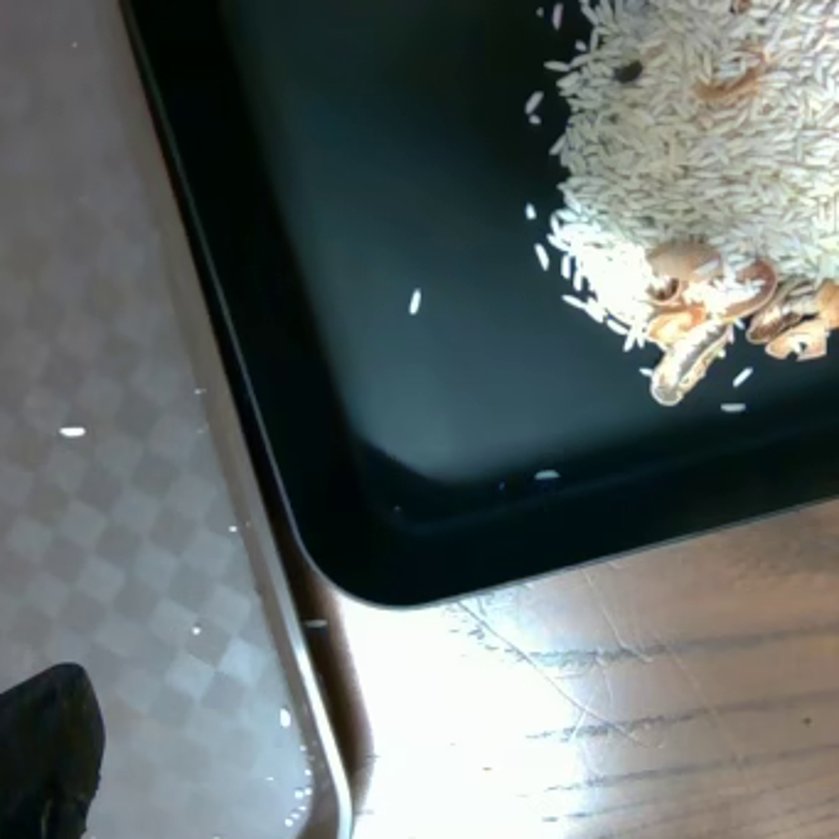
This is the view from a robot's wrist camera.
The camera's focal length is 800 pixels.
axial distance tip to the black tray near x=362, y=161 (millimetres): 159
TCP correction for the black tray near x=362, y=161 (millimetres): left: 32, up: 50
